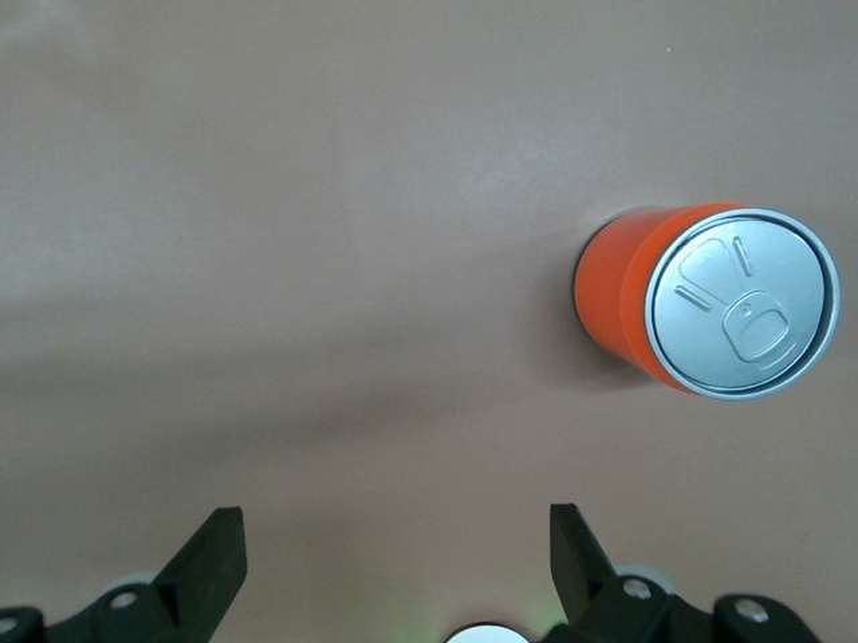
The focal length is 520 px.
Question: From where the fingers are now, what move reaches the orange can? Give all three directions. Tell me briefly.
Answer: Estimate: 25.3 centimeters to the right, 5.1 centimeters up and 28.1 centimeters forward.

